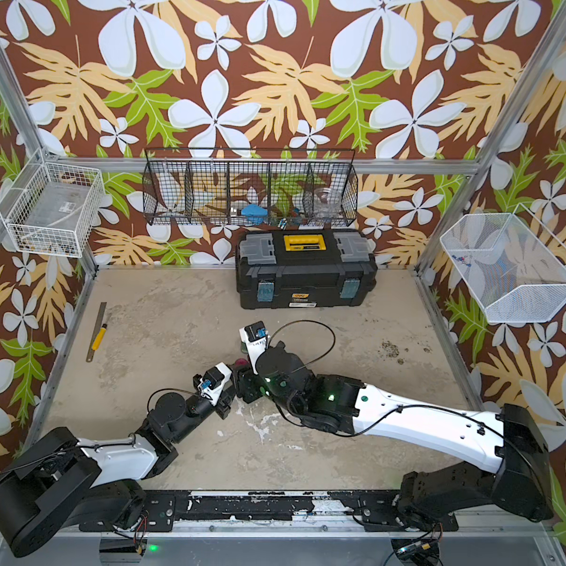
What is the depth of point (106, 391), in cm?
94.0
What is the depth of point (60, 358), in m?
1.06
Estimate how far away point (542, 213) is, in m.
0.76
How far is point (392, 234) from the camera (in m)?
1.15
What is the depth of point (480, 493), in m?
0.49
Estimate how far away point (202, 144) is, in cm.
91.4
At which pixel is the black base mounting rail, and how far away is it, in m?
(378, 511), 0.761 m
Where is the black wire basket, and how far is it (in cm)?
(230, 187), 98.8 cm
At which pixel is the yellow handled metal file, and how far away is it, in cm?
(101, 329), 105.6 cm
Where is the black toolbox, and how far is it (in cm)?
(275, 268), 98.6 cm
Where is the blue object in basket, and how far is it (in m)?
(256, 214), 0.959 m
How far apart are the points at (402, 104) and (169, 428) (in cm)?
91.5
